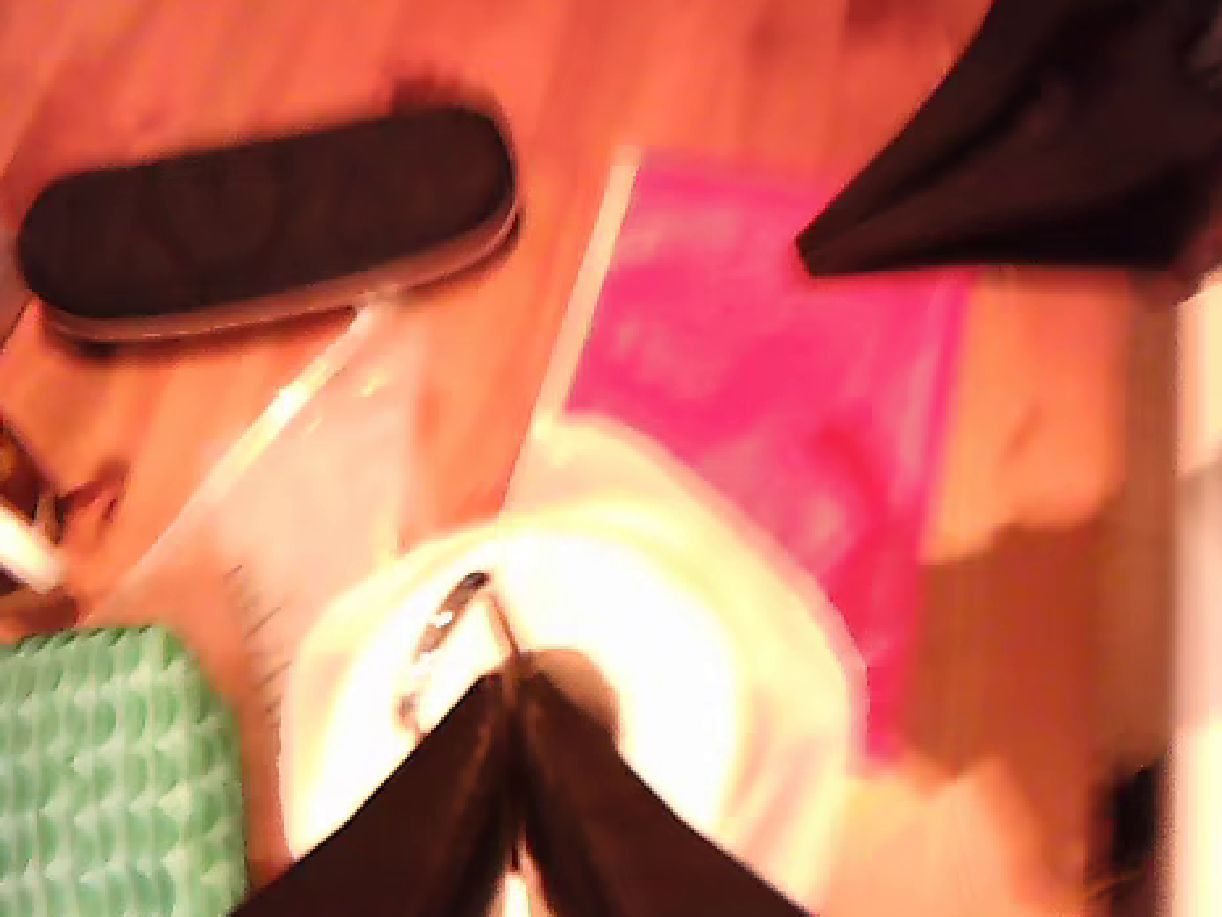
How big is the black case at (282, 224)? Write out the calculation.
Physical size: about 22.9 cm
Edge pixels: (27, 277), (516, 177)
Size in the image = sqrt((516 - 27)^2 + (277 - 177)^2) = 499 px
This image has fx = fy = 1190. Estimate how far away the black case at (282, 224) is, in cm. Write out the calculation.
Distance from the camera = focal length * physical size / size in the image = 1190 * 22.9 / 499 = 54.6 cm
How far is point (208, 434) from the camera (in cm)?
54.9
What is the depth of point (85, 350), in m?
0.58
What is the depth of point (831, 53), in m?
0.60
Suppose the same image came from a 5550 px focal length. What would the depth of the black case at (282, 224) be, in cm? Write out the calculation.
Distance from the camera = focal length * physical size / size in the image = 5550 * 22.9 / 499 = 254.7 cm
